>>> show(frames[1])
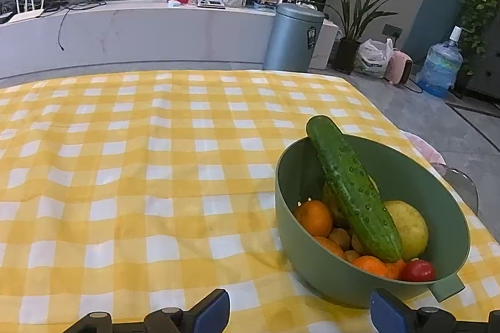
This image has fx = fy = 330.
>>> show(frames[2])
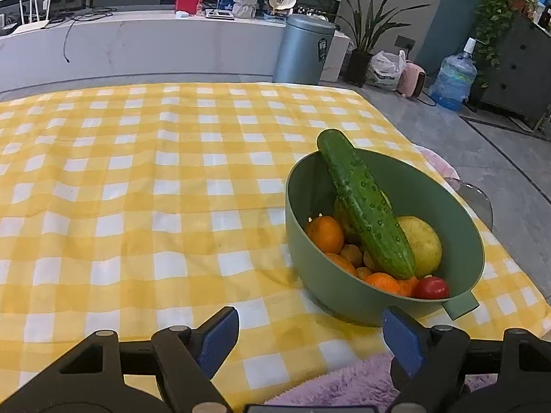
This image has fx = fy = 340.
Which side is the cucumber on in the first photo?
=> right
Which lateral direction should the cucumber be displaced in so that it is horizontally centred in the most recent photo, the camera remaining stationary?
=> left
